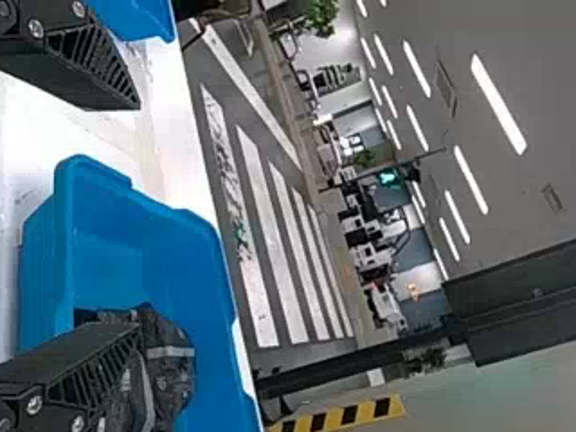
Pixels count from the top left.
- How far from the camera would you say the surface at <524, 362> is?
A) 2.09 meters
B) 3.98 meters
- A
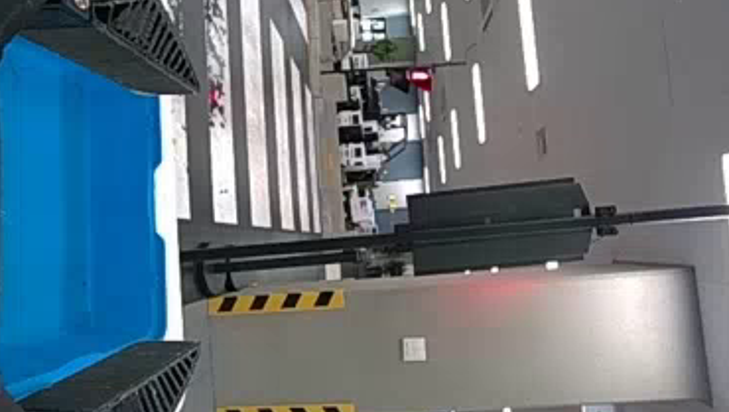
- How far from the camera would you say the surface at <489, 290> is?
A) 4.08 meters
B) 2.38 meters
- B
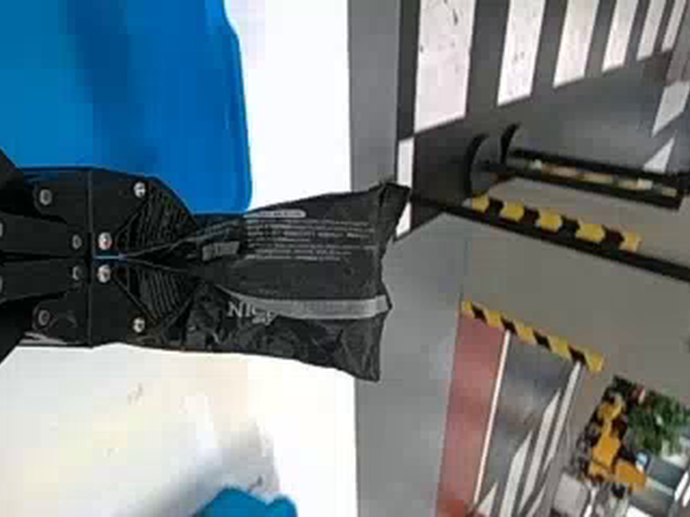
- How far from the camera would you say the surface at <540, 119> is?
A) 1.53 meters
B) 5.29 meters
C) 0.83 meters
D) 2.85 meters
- D
